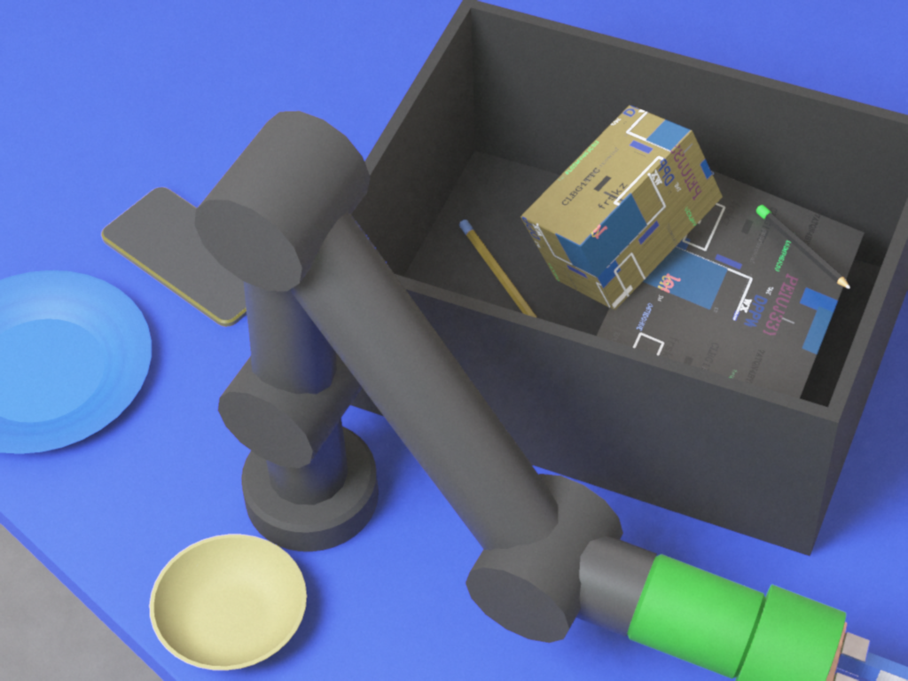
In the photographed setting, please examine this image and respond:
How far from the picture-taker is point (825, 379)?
158.8 centimetres

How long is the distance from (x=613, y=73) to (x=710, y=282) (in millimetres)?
195

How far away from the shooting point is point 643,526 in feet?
4.960

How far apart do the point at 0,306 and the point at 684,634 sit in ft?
2.154

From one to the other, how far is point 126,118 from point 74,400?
1.038 feet

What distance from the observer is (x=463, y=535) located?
4.958ft

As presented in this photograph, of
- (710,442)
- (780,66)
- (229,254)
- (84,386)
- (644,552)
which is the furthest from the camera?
(780,66)

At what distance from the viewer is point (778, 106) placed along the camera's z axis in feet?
5.145

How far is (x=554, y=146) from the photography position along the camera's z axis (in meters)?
1.708

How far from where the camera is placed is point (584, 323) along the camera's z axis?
64.18 inches

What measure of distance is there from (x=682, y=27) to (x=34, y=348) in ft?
2.173

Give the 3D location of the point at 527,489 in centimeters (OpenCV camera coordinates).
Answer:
(4.8, 9.9, 132.2)

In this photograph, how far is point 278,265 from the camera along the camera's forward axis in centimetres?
123.8

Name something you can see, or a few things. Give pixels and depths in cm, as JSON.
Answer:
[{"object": "box", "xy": [622, 206], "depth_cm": 148.4}, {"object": "phone", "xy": [176, 254], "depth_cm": 168.1}]

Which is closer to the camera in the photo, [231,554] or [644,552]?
[644,552]

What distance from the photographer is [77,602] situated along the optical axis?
2.412m

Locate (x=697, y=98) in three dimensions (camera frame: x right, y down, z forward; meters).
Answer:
(0.194, -0.192, 1.597)

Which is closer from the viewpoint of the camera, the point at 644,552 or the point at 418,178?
the point at 644,552
